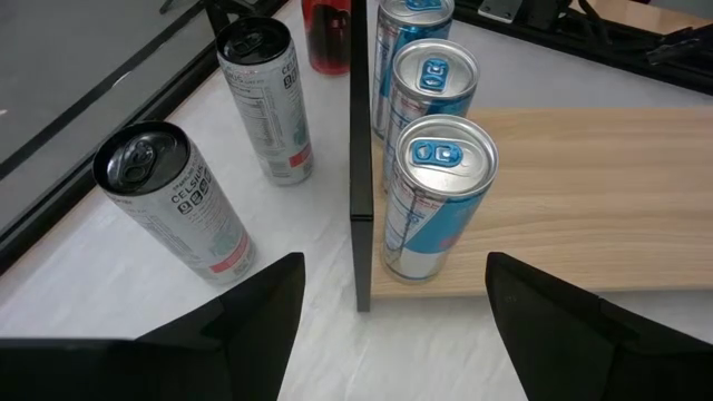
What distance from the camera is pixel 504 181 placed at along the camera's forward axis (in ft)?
1.08

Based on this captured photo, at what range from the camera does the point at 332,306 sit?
319mm

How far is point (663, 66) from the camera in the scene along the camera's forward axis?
455mm

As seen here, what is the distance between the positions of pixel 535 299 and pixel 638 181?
33.9cm

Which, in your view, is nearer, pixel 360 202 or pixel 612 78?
pixel 360 202

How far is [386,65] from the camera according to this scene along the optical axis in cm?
26.7

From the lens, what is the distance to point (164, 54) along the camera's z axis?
5.716ft

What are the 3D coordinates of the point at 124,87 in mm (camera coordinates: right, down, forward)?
(-1077, -533, 1632)

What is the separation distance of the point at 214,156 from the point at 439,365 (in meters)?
0.31

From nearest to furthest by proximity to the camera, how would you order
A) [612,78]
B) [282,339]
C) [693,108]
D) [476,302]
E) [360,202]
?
[282,339] → [360,202] → [476,302] → [693,108] → [612,78]

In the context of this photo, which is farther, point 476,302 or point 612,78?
point 612,78

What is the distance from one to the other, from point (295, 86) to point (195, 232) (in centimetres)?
13.4

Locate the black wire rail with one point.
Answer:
(359, 167)

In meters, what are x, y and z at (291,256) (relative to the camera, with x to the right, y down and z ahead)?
(-0.019, 0.015, 0.102)

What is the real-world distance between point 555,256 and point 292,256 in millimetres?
263

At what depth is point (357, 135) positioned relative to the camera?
0.18 meters

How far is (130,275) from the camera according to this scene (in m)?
0.33

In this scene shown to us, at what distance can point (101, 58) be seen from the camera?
171.9cm
